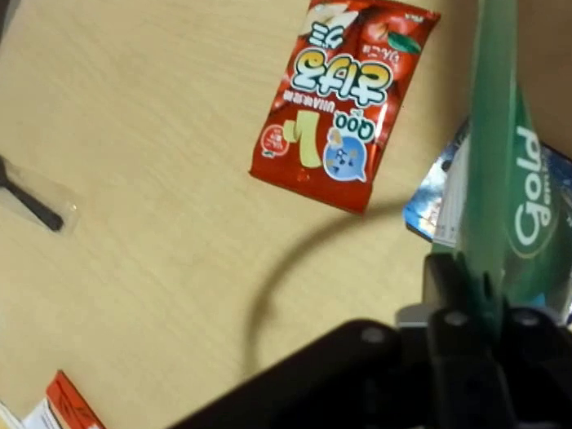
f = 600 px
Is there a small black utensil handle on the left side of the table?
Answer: Yes, there is.
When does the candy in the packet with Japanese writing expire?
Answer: I can't tell its expiry date from this photo.
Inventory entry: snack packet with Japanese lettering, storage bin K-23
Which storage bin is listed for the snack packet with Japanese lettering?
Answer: The entry lists storage bin K-23.
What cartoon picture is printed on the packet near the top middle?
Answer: It has a blue, round-headed cartoon character printed on it.
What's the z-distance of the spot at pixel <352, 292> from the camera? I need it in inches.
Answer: Roughly 15.7 in
